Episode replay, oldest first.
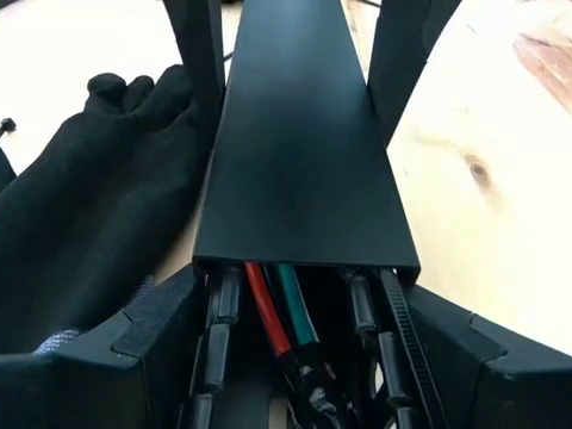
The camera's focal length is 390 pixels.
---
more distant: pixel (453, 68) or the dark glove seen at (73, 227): Pixel (453, 68)
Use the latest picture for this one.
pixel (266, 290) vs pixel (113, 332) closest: Pixel (113, 332)
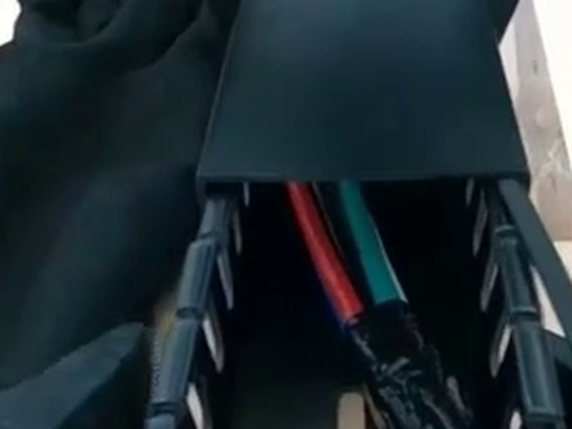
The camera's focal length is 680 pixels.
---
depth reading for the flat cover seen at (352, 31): 13.5 centimetres
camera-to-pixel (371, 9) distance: 14.0 centimetres
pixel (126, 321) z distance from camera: 13.6 centimetres
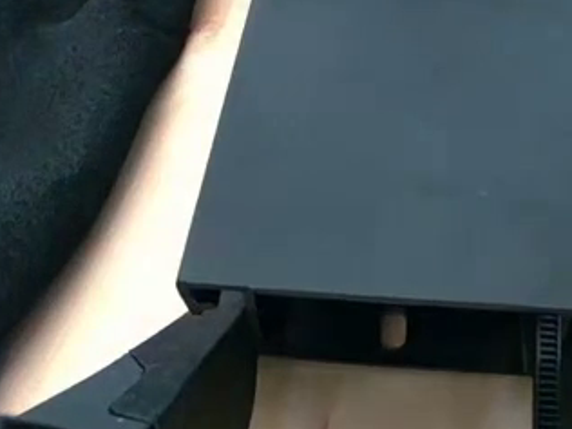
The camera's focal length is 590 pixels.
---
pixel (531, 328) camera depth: 10.2 centimetres
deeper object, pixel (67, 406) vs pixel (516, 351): Pixel (516, 351)
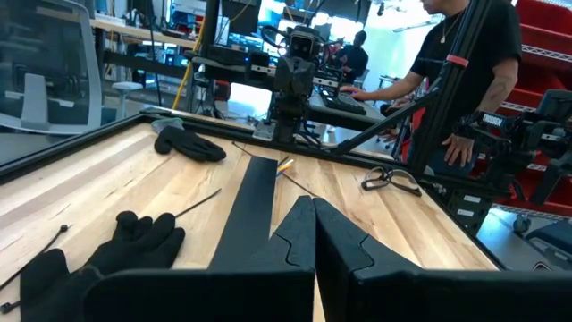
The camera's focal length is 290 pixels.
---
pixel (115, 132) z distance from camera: 62.8 centimetres
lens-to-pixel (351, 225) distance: 8.1 centimetres
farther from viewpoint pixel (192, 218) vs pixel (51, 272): Pixel (192, 218)
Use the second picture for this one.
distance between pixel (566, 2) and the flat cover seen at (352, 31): 12.5 centimetres
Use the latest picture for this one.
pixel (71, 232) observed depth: 32.7 centimetres
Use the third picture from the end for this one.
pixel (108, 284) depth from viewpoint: 13.6 centimetres
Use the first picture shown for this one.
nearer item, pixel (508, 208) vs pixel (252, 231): Pixel (252, 231)
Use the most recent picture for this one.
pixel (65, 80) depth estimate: 167.8 centimetres
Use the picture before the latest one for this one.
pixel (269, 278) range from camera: 8.2 centimetres
